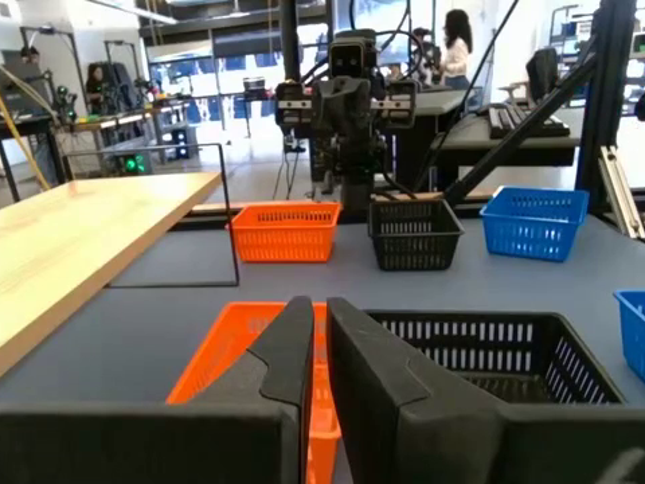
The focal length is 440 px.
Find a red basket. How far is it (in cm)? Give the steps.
Location: (282, 230)
Edges: (234, 232), (335, 232)
Size in the image = 335 - 234 = 101 px
Real size ≈ 14.2 cm
Depth = focal length × real size / size in the image = 440 × 14.2 / 101 = 61.9 cm
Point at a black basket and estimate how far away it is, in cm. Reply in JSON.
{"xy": [429, 242], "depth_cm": 53.7}
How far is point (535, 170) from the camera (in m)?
0.972
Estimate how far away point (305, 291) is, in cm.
53.6
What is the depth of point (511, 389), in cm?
33.3
